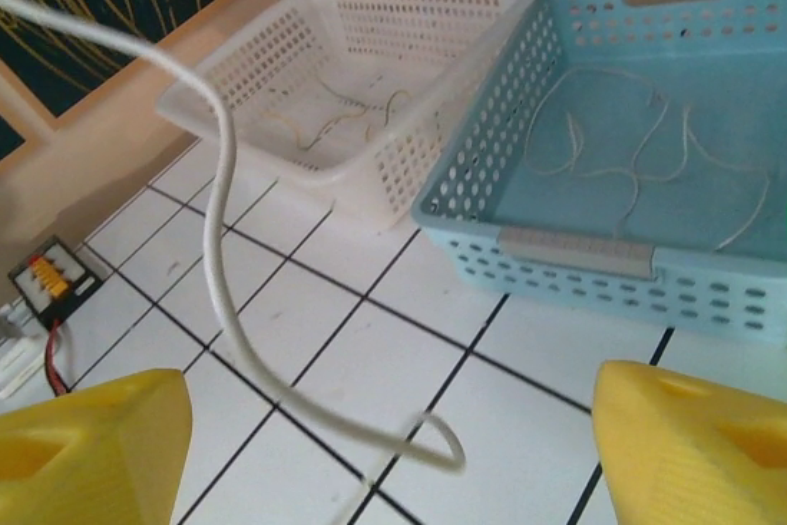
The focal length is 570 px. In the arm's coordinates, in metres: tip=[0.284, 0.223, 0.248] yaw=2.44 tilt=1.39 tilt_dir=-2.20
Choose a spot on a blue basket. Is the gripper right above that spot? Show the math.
Blue basket: pixel (576, 253)
Spot straight below the gripper: below the image
Gap right in the image ~ 0.048 m
Gap up in the image ~ 0.153 m
Image right, in the arm's axes = (cos(yaw), sin(yaw)) = (cos(2.44), sin(2.44)) = (-0.764, 0.645)
Image up, in the arm's axes = (-sin(yaw), cos(yaw)) = (-0.645, -0.764)
Move = gap right * image right + gap up * image up = 0.048 * (-0.764, 0.645) + 0.153 * (-0.645, -0.764) = (-0.135, -0.086) m
Target = tip + move = (0.284, 0.223) + (-0.135, -0.086) = (0.149, 0.137) m
Length of the move = sqrt((-0.135)**2 + (-0.086)**2) = 0.160 m
Lined up (within 0.02 m)? 0.160 >= 0.02, so no
